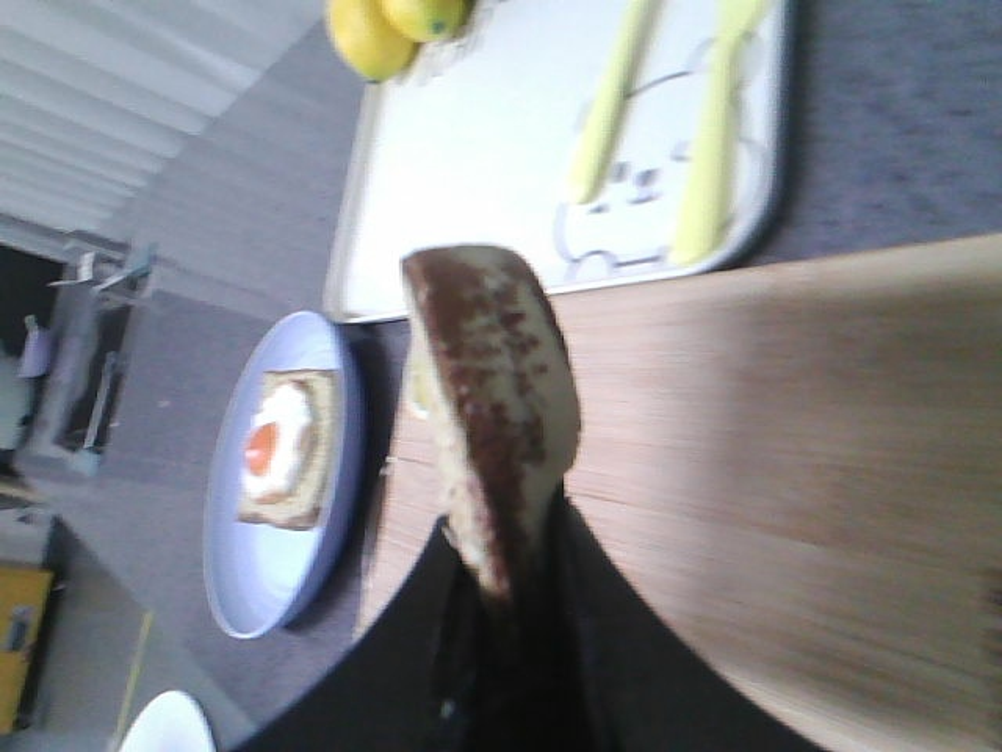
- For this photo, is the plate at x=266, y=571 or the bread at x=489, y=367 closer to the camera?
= bread
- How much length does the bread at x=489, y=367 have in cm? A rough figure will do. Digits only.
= 4
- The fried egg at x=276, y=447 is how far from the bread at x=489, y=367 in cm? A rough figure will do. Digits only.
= 44
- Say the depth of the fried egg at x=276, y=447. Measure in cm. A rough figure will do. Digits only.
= 51
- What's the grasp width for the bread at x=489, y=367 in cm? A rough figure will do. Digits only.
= 2
